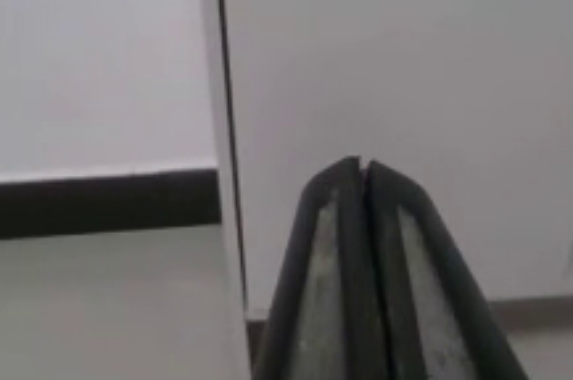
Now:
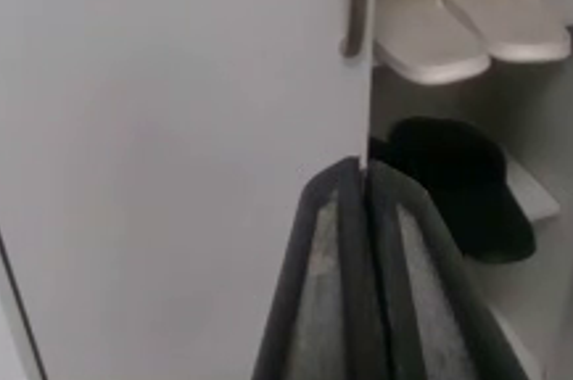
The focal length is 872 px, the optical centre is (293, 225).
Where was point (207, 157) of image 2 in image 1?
out of view
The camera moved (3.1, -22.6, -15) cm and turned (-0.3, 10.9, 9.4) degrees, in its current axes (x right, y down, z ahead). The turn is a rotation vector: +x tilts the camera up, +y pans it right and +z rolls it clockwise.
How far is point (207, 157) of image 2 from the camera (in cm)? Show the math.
Same point in image 1: out of view, so can't triangulate
Estimated depth ≈ 55.6 cm
